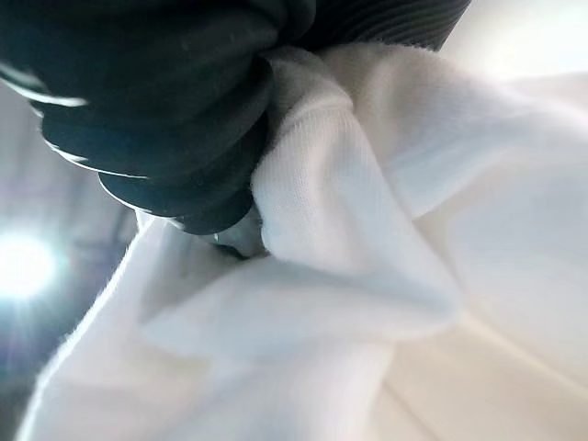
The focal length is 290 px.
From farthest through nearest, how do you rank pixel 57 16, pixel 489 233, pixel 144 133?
1. pixel 489 233
2. pixel 144 133
3. pixel 57 16

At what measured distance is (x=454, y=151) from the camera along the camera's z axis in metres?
0.07

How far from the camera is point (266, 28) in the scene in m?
0.06

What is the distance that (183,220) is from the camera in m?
0.07

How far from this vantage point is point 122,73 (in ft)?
0.16

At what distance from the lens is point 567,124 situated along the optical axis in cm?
7.2

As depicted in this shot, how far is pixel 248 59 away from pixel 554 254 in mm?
102

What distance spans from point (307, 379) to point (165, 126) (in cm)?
6.8

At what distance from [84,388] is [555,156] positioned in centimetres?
15.4

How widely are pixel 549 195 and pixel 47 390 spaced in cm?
16.5

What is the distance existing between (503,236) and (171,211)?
0.302 feet

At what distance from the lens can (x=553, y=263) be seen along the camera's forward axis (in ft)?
0.29

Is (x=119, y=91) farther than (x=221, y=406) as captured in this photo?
No

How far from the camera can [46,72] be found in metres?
0.05

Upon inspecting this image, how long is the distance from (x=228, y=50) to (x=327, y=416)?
0.289 ft

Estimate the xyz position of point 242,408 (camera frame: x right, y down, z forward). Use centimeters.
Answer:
(-1.0, 4.7, 7.8)

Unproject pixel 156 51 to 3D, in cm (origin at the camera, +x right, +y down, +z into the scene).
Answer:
(-2.1, -3.1, 5.0)

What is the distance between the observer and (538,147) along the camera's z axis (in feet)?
0.26

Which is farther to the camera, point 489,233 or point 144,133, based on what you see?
point 489,233

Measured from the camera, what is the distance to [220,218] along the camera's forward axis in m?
0.07

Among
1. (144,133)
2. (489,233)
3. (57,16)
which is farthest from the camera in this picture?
(489,233)

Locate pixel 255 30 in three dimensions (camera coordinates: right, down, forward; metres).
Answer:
(-0.005, -0.043, 0.062)

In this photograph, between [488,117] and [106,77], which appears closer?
[106,77]
